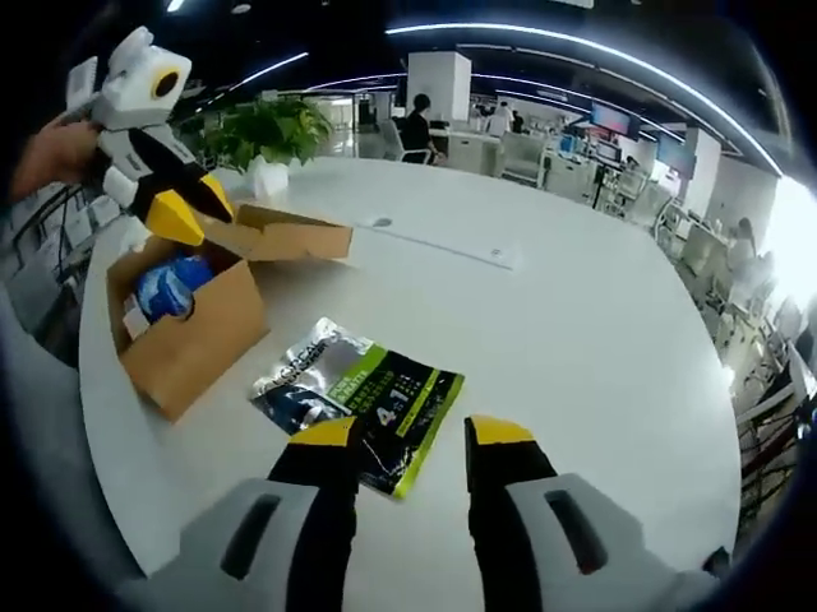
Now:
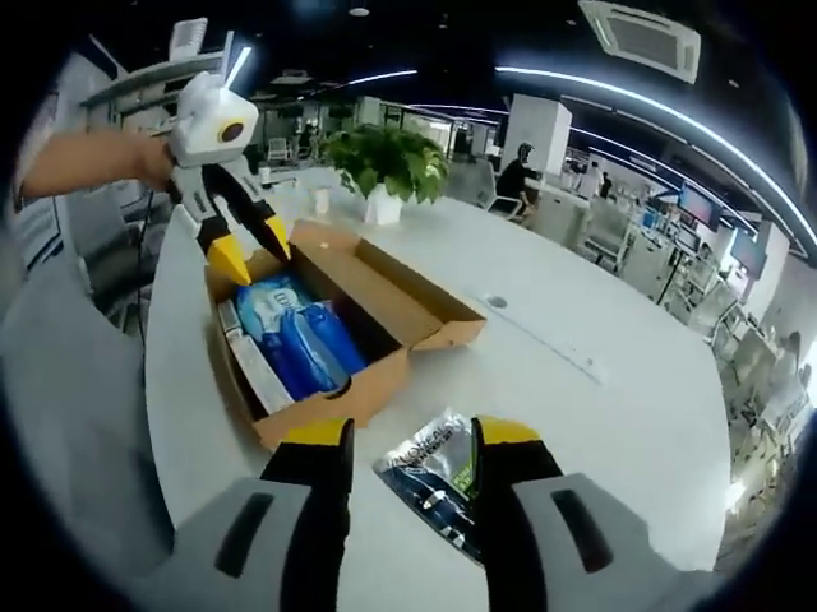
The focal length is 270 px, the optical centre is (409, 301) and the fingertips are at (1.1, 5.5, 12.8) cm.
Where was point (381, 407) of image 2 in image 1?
[258, 338]
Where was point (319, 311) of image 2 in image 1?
[187, 263]
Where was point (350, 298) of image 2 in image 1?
[212, 243]
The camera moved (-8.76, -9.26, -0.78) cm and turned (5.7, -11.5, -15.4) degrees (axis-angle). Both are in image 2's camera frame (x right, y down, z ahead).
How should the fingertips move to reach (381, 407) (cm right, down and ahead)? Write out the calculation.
Same point in image 1: (258, 338)
Lens distortion: too large to triangulate
Depth ≈ 27.5 cm
Right of the camera ≈ -3.1 cm
Down from the camera ≈ 11.4 cm
From the fingertips = (right, down, depth) - fingertips = (-3.1, 11.4, 27.5) - (1.1, 5.5, 12.8) = (-4.2, 5.9, 14.7) cm
Between the fingers? no
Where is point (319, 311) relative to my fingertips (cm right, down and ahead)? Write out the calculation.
Same point in image 1: (187, 263)
Lens distortion: too large to triangulate
Depth ≈ 29.0 cm
Right of the camera ≈ -10.0 cm
Down from the camera ≈ 1.1 cm
From the fingertips = (right, down, depth) - fingertips = (-10.0, 1.1, 29.0) - (1.1, 5.5, 12.8) = (-11.1, -4.4, 16.2) cm
Between the fingers? no
